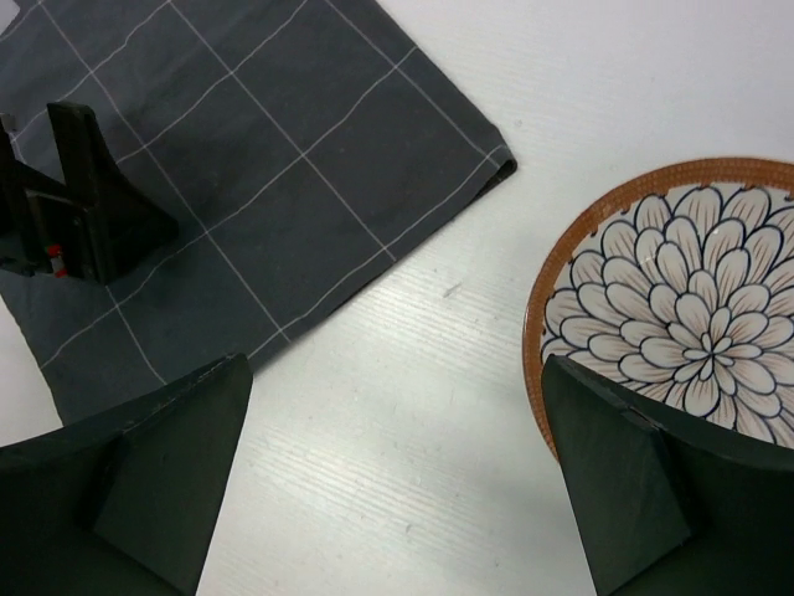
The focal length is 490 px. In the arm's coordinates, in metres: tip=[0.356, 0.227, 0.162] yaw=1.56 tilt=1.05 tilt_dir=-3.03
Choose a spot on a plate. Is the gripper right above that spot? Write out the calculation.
Plate: at (663, 291)
Where the gripper would land: (452, 375)
Error right in the picture ≈ 0.121 m
Error up in the picture ≈ 0.045 m
Picture right, in the arm's axes = (cos(yaw), sin(yaw)) = (cos(1.56), sin(1.56)) = (0.011, 1.000)
Picture up, in the arm's axes = (-sin(yaw), cos(yaw)) = (-1.000, 0.011)
Move = error right × picture right + error up × picture up = 0.121 × (0.011, 1.000) + 0.045 × (-1.000, 0.011) = (-0.044, 0.121) m
New position = tip + move = (0.356, 0.227) + (-0.044, 0.121) = (0.312, 0.348) m
Length of the move = √((-0.044)² + 0.121²) = 0.129 m
Lined up (within 0.02 m)? 0.129 ≥ 0.02, so no
